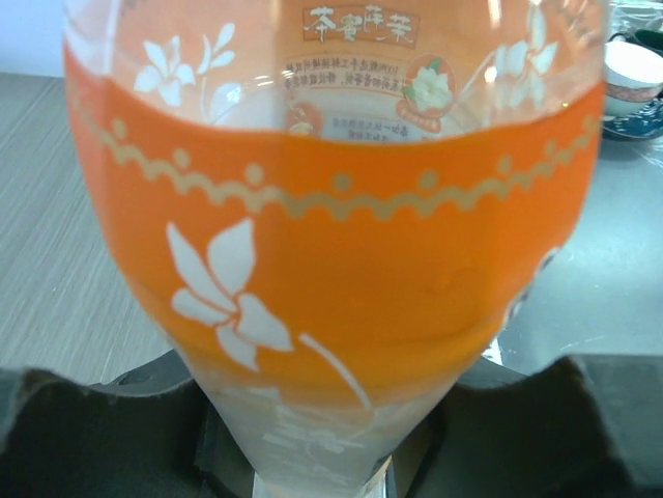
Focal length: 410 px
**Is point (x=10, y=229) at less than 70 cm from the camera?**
yes

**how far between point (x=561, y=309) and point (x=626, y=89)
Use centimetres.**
40.5

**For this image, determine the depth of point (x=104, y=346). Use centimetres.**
41.9

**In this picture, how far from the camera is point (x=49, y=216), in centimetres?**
51.8

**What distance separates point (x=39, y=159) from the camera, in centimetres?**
57.9

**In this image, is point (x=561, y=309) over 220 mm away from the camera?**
yes

